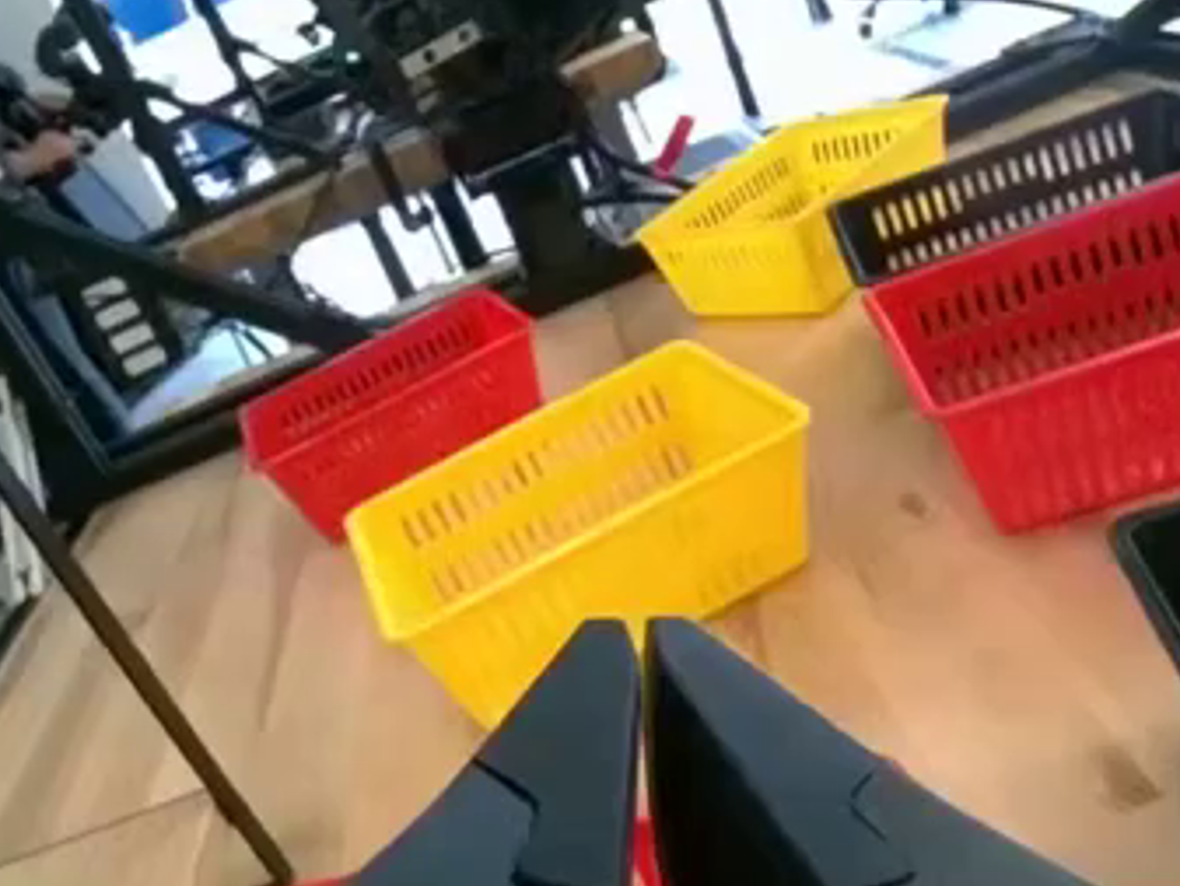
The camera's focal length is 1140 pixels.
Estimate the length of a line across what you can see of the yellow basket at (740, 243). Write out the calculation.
Physical size ≈ 19.3 cm
Edges: (684, 303), (943, 118)
Size in the image = √((943 − 684)² + (303 − 118)²) = 318 px
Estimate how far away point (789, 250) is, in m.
0.599
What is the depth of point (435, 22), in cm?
52.9
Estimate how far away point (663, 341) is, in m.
0.673
